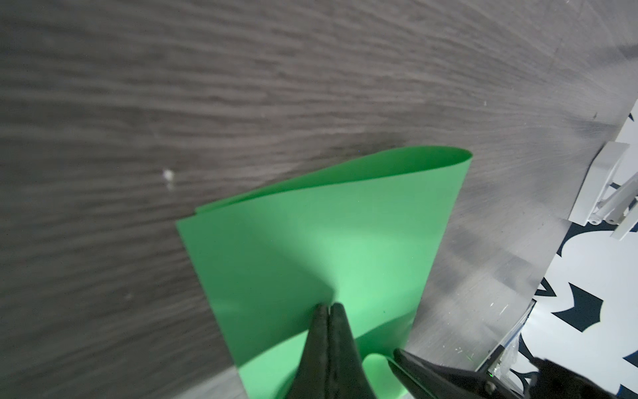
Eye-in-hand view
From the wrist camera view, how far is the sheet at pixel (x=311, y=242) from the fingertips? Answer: 4.0 centimeters
